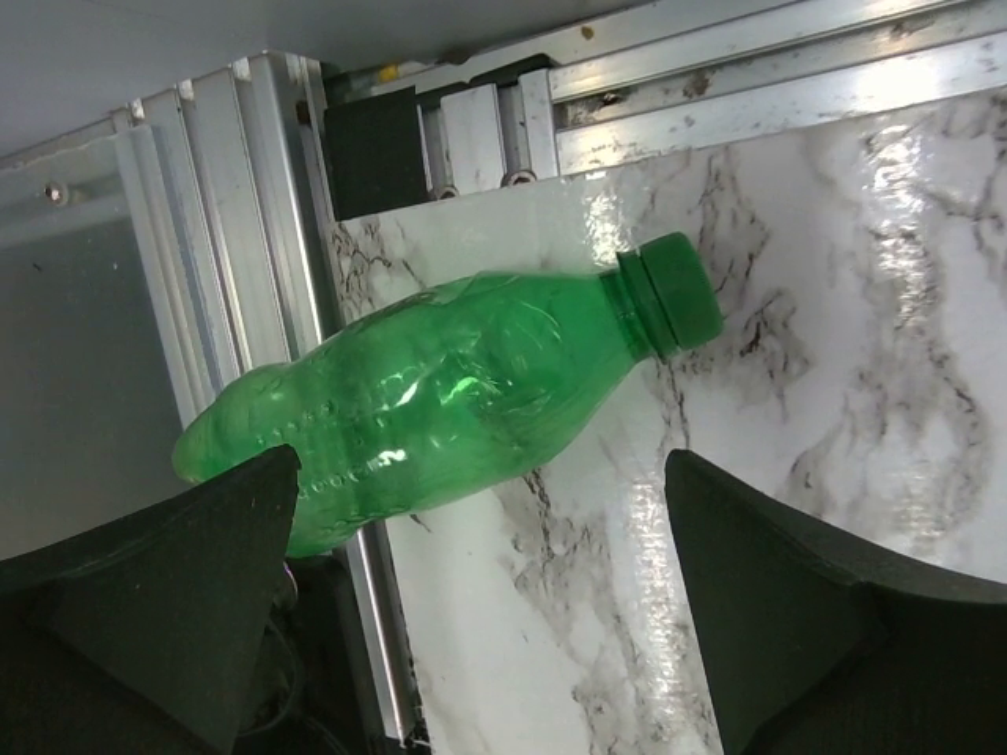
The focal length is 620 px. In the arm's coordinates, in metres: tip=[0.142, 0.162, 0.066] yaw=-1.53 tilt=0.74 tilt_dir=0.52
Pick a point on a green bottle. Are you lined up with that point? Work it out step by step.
Green bottle: at (457, 389)
Spot straight below the gripper: (495, 452)
Offset right in the picture ≈ -0.008 m
Offset up in the picture ≈ 0.016 m
Picture right, in the arm's axes = (cos(yaw), sin(yaw)) = (cos(-1.53), sin(-1.53)) = (0.041, -0.999)
Picture up, in the arm's axes = (-sin(yaw), cos(yaw)) = (0.999, 0.041)
Move = offset right * picture right + offset up * picture up = -0.008 * (0.041, -0.999) + 0.016 * (0.999, 0.041) = (0.016, 0.009) m
Target = tip + move = (0.142, 0.162) + (0.016, 0.009) = (0.158, 0.171) m
Length of the move = sqrt(0.016^2 + 0.009^2) = 0.018 m
Lined up (within 0.02 m)? 0.018 < 0.02, so yes
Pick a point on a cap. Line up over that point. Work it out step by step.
Cap: at (666, 279)
Spot straight below the gripper: (495, 452)
Offset right in the picture ≈ 0.037 m
Offset up in the picture ≈ 0.043 m
Picture right, in the arm's axes = (cos(yaw), sin(yaw)) = (cos(-1.53), sin(-1.53)) = (0.041, -0.999)
Picture up, in the arm's axes = (-sin(yaw), cos(yaw)) = (0.999, 0.041)
Move = offset right * picture right + offset up * picture up = 0.037 * (0.041, -0.999) + 0.043 * (0.999, 0.041) = (0.044, -0.035) m
Target = tip + move = (0.142, 0.162) + (0.044, -0.035) = (0.186, 0.127) m
Length of the move = sqrt(0.044^2 + (-0.035)^2) = 0.056 m
Lined up already (within 0.02 m)? 0.056 >= 0.02, so no
